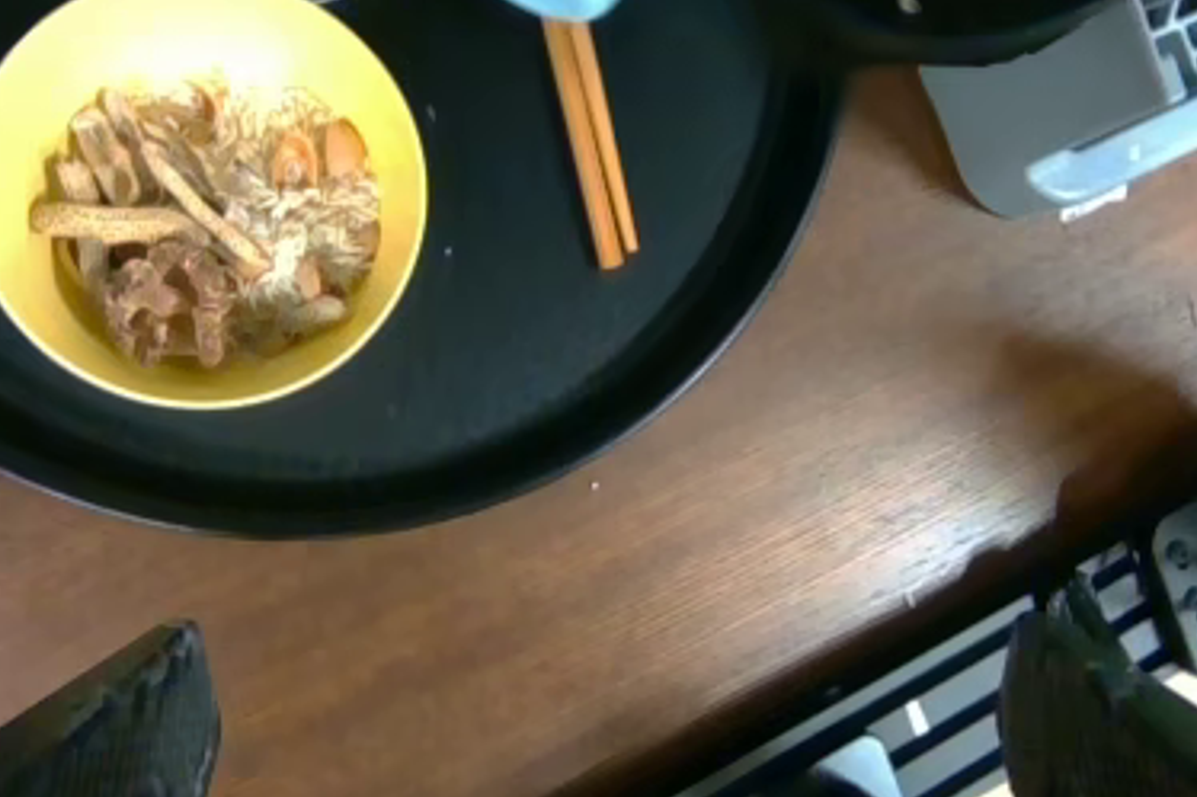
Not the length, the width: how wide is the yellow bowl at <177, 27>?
12.0 centimetres
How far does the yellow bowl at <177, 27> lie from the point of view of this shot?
30.2 centimetres
